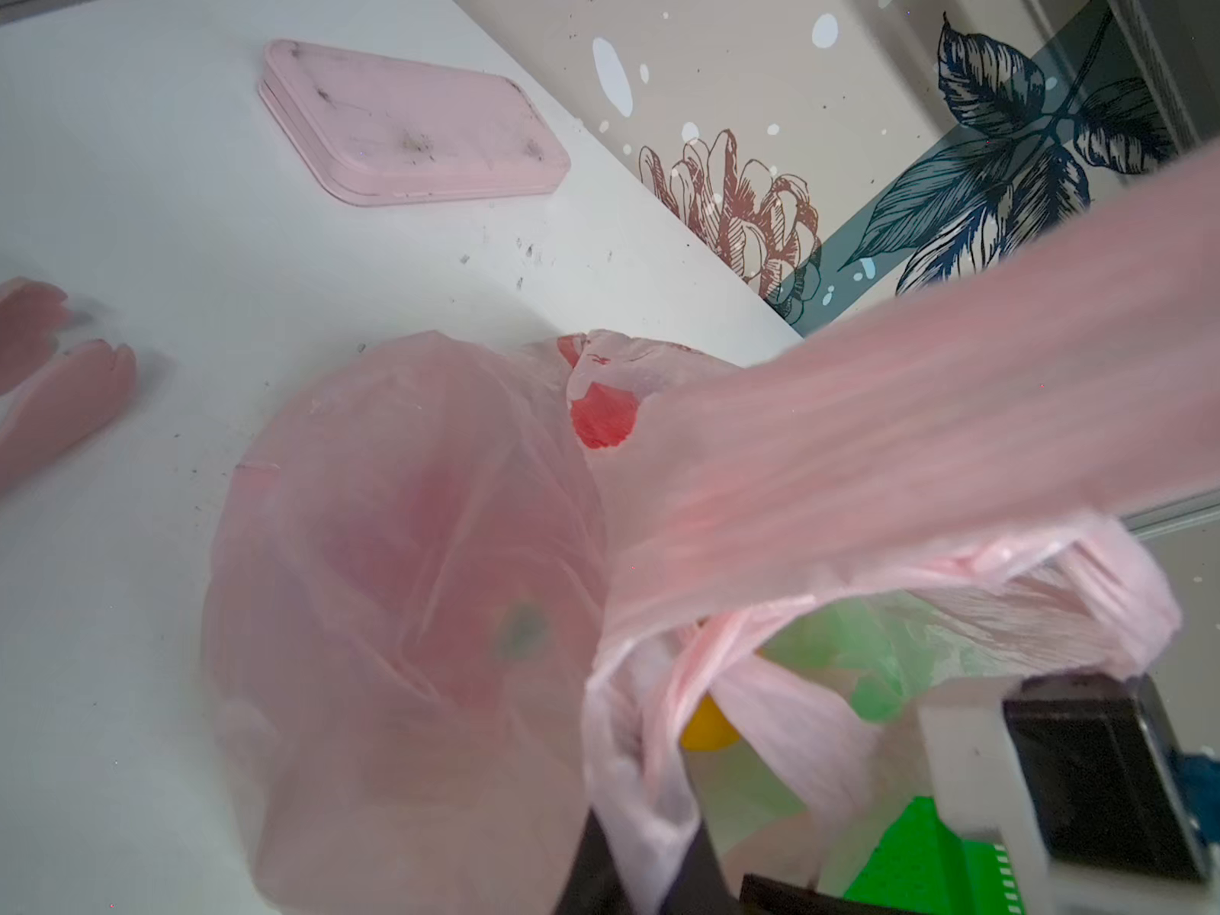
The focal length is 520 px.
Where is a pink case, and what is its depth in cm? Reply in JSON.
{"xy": [405, 131], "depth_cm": 31.8}
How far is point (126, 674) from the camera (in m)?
0.171
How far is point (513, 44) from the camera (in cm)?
50.3
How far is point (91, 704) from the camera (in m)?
0.163
